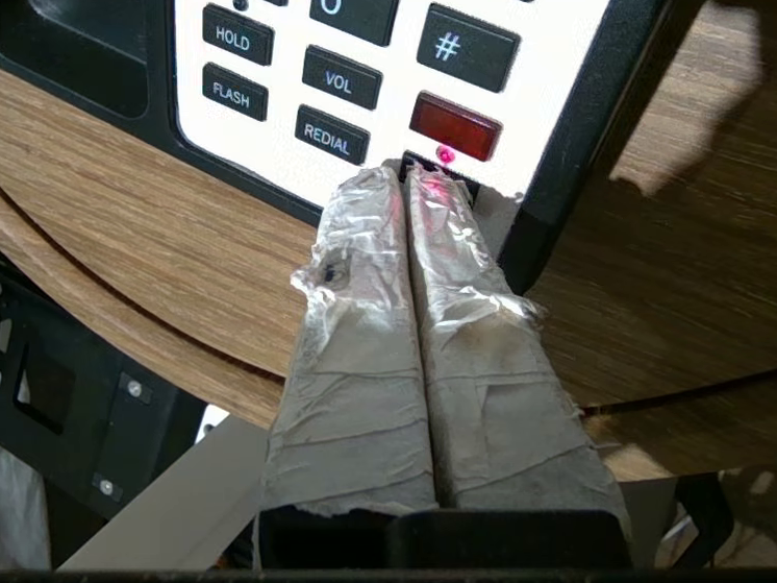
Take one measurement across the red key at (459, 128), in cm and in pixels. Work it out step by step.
Real size ≈ 1.4 cm
Endpoints: (413, 108), (496, 144)
Size in pixels = √((496 - 413)² + (144 - 108)²) = 90 px
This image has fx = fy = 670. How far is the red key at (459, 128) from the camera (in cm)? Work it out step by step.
Depth = focal length × real size / size in pixels = 670 × 1.4 / 90 = 10.4 cm
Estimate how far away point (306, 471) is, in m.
0.07
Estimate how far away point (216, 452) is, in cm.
38.7
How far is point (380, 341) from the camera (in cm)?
8.7
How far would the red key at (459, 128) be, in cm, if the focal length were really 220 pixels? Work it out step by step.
Depth = focal length × real size / size in pixels = 220 × 1.4 / 90 = 3.4 cm
